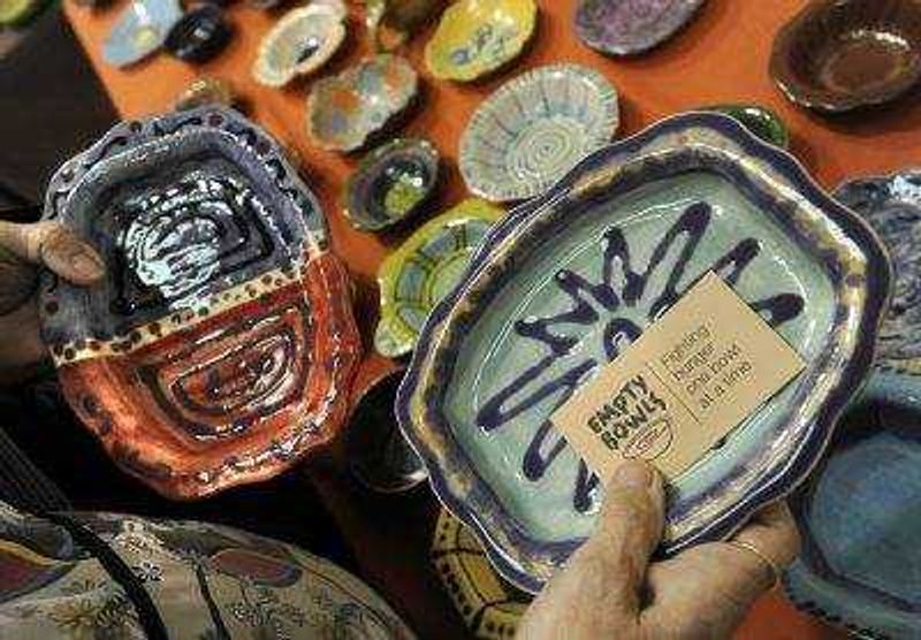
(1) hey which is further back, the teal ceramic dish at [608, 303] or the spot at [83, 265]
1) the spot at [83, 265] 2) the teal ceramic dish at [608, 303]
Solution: 1) the spot at [83, 265]
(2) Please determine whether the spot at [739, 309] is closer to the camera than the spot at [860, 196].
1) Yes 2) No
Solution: 1) Yes
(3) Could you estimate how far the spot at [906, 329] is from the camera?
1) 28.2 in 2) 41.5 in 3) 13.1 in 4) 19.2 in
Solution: 1) 28.2 in
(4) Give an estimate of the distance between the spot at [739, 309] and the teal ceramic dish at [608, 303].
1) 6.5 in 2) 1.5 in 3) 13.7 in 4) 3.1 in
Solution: 4) 3.1 in
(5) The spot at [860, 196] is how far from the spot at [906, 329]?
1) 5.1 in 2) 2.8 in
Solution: 2) 2.8 in
